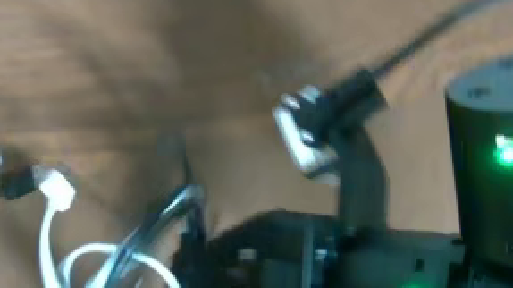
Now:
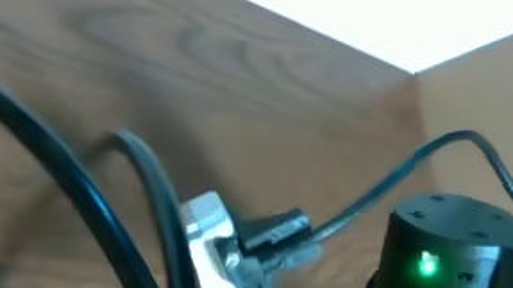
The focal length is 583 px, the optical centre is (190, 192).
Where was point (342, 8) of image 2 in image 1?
out of view
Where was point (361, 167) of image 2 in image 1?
out of view
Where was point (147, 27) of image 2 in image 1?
out of view
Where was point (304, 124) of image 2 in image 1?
out of view
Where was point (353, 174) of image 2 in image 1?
out of view
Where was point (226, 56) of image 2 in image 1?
out of view
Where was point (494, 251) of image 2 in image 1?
moved
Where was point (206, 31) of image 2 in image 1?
out of view
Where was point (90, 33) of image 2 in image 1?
out of view
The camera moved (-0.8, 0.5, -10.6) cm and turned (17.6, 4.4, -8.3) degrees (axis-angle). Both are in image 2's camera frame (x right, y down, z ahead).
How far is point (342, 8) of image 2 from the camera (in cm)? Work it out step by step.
Same point in image 1: out of view, so can't triangulate
Estimated depth ≈ 76.8 cm
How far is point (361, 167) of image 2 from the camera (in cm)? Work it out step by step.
Same point in image 1: out of view, so can't triangulate
Estimated depth ≈ 81.9 cm
